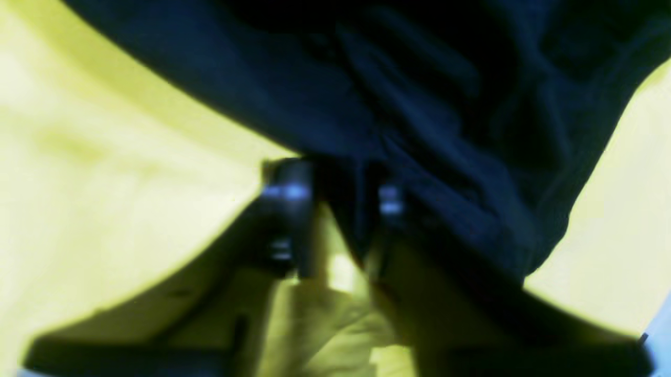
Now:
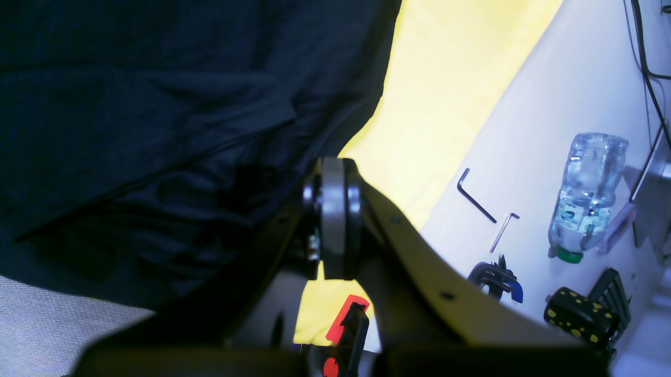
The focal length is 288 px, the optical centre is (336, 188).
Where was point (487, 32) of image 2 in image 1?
out of view
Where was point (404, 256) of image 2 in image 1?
on the gripper
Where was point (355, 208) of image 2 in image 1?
moved
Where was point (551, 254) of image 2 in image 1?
out of view
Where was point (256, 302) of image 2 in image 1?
on the gripper
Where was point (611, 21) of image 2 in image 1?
out of view
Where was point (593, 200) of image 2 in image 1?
out of view
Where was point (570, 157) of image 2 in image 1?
out of view
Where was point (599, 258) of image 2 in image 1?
out of view
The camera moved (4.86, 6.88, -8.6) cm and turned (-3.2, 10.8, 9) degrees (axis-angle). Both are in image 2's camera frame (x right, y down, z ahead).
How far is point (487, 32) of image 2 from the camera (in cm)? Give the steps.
Same point in image 1: out of view, so can't triangulate
Estimated depth ≈ 29.9 cm
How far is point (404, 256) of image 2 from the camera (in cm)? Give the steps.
Same point in image 1: it moves with the camera, so can't triangulate
Estimated depth ≈ 6.9 cm
